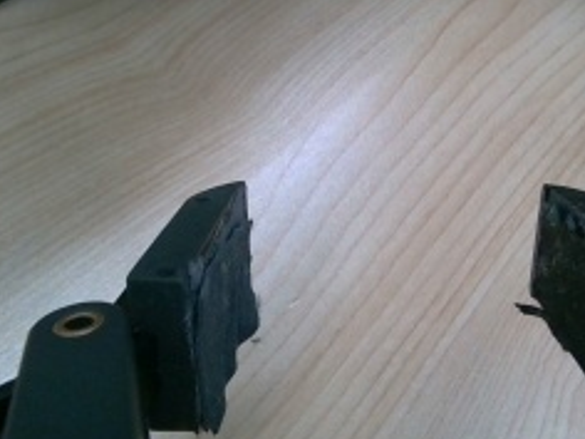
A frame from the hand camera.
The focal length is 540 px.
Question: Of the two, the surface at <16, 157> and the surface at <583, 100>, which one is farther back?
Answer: The surface at <583, 100>.

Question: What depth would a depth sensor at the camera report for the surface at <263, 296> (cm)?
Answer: 15.6 cm.

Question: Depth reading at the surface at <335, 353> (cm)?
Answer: 15.3 cm.

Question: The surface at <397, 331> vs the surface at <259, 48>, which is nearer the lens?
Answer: The surface at <397, 331>.

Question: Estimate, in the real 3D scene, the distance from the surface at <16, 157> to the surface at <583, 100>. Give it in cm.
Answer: 21.0 cm.

